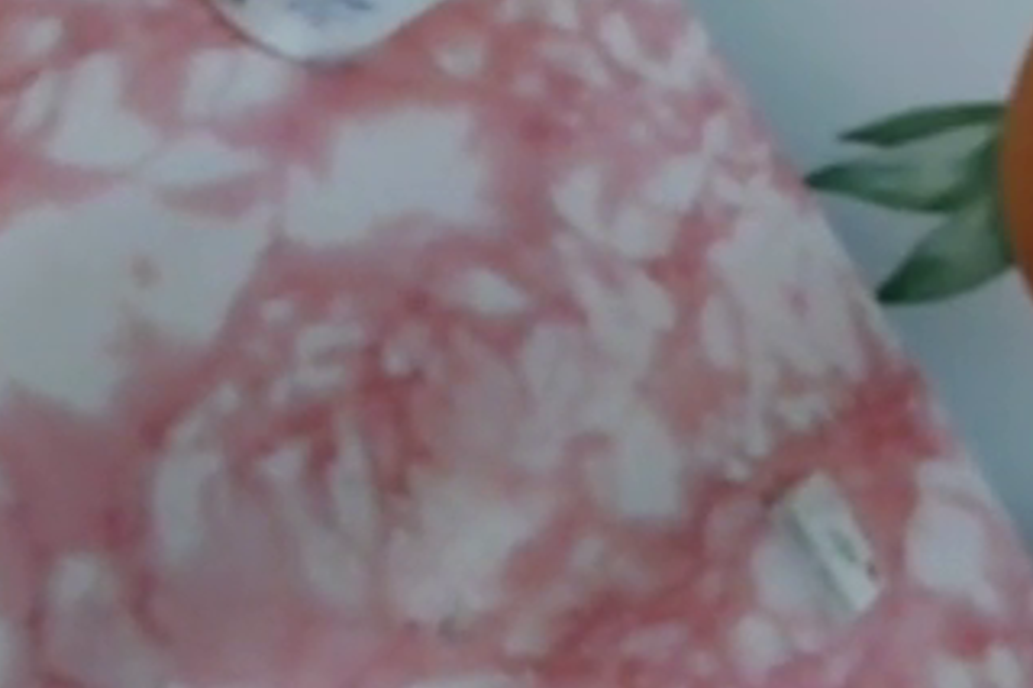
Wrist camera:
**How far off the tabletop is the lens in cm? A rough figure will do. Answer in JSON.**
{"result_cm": 30}

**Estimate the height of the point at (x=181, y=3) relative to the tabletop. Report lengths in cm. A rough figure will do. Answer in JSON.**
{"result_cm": 0}

